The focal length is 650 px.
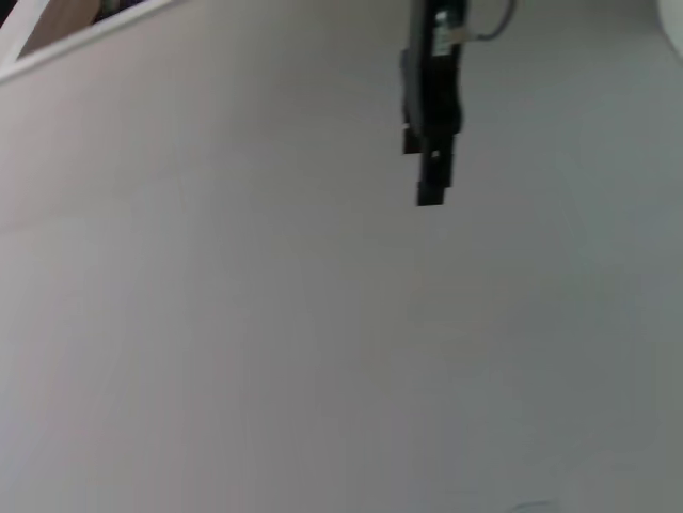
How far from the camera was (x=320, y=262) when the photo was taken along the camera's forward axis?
600mm

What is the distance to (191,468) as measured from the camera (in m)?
0.54

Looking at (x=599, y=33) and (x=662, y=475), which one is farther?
(x=599, y=33)

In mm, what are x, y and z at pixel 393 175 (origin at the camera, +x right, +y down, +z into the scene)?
(57, -80, 624)

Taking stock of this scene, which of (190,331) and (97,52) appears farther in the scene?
(97,52)

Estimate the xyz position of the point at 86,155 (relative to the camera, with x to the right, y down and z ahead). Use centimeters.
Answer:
(-31.1, -13.0, 82.3)

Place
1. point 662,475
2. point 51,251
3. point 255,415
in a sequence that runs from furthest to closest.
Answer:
point 51,251 → point 255,415 → point 662,475

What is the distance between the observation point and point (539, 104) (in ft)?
1.99

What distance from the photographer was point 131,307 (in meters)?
0.66

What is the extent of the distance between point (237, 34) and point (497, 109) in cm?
38.6

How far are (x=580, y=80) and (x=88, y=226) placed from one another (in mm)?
543

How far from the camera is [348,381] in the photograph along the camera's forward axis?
1.724ft

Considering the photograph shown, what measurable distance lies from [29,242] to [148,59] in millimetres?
296

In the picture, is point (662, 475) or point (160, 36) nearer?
point (662, 475)

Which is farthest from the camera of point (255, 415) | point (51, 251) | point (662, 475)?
point (51, 251)

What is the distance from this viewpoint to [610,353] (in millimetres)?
461

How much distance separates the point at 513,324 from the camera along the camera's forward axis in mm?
499

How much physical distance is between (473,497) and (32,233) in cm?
59.5

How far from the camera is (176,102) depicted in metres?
0.81

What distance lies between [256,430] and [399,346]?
0.14m

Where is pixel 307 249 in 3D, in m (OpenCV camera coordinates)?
(-0.025, -0.009, 0.613)

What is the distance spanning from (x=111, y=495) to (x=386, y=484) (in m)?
0.24

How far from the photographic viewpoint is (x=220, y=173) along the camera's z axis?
2.345ft
